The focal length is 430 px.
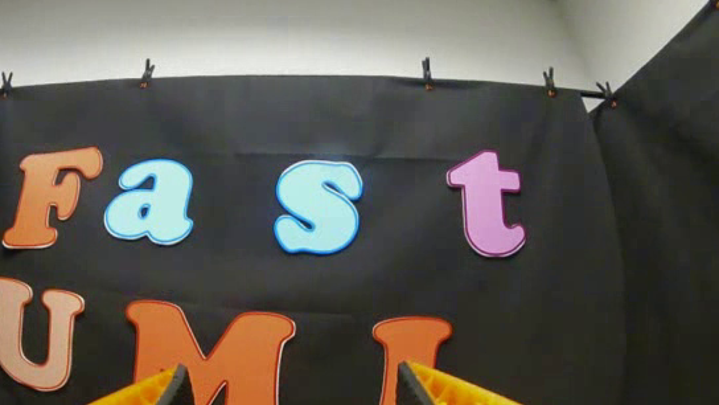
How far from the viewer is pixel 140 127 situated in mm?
830

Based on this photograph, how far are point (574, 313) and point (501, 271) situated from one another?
184mm

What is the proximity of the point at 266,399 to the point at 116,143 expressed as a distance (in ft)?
2.23

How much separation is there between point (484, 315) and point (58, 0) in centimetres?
287.2

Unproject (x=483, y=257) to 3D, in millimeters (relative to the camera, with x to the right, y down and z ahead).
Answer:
(228, 113, 745)

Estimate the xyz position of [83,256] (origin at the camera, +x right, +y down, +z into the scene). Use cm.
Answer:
(-55.1, 13.1, 71.9)

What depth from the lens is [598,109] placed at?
3.085 feet

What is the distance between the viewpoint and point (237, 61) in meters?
1.99

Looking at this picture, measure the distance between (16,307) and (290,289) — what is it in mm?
624

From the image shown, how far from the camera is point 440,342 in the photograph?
69.0cm

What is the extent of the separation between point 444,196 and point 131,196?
0.62 m

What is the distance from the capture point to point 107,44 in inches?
73.56

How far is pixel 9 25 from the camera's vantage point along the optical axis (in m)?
1.73

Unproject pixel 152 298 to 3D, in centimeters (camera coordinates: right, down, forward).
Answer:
(-37.6, 20.8, 69.9)

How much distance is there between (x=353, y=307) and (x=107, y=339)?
481 millimetres

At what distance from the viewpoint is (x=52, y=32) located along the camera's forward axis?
1798 millimetres

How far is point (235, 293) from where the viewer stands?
0.71 metres

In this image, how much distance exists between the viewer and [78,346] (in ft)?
2.17
